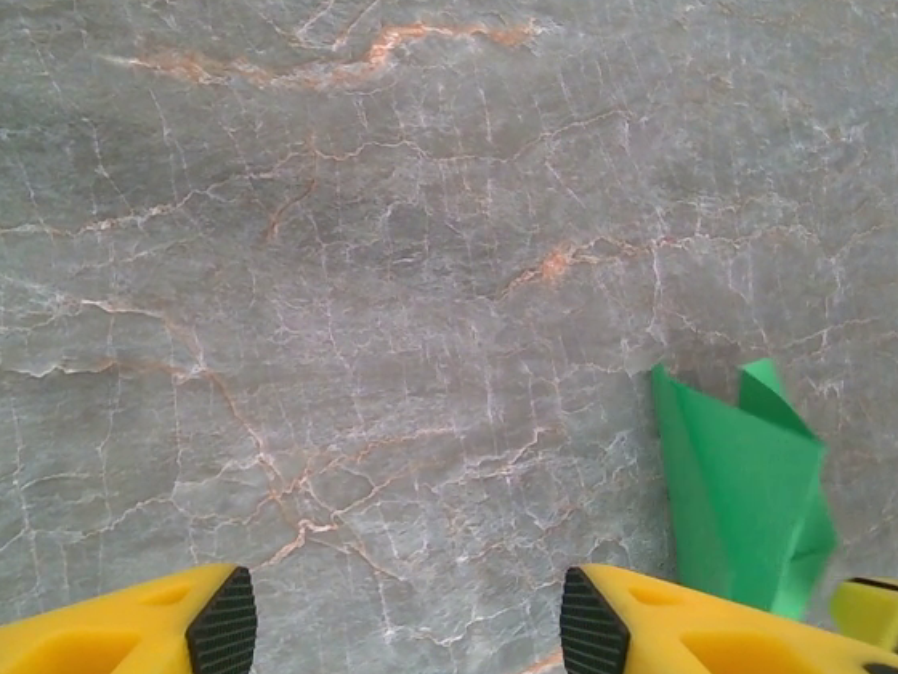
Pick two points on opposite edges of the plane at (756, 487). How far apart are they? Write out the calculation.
True size ≈ 6.4 cm
Opposite edges: (670, 500), (820, 478)
Size in the image = √((820 - 670)² + (500 - 478)²) = 152 px
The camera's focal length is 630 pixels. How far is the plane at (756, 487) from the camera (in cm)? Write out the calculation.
Distance = focal length × true size / size in the image = 630 × 6.4 / 152 = 26.5 cm
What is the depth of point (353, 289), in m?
0.23
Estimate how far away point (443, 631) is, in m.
0.24
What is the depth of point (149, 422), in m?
0.20
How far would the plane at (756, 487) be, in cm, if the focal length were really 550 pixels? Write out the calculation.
Distance = focal length × true size / size in the image = 550 × 6.4 / 152 = 23.2 cm
